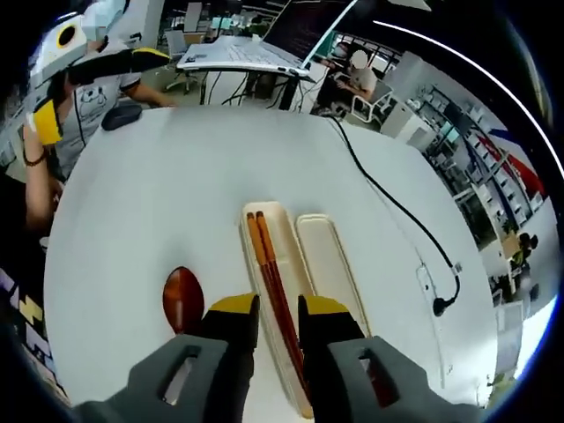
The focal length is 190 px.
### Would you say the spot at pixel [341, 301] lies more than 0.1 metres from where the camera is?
Yes.

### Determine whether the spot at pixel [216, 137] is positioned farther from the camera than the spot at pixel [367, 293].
Yes.

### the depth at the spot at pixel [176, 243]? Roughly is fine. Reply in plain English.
Estimated at 0.17 metres.

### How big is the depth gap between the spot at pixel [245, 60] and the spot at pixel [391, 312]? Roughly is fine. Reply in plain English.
About 0.07 metres.

